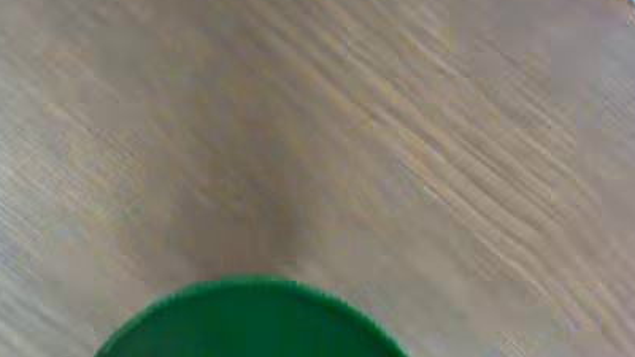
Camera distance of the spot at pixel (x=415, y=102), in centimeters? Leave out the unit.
21.2
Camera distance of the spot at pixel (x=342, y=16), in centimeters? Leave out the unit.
20.9
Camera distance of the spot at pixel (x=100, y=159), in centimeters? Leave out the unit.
19.0
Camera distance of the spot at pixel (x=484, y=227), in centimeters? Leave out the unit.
21.5
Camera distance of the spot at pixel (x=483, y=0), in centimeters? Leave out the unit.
21.9
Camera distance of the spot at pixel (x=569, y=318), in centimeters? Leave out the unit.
22.0
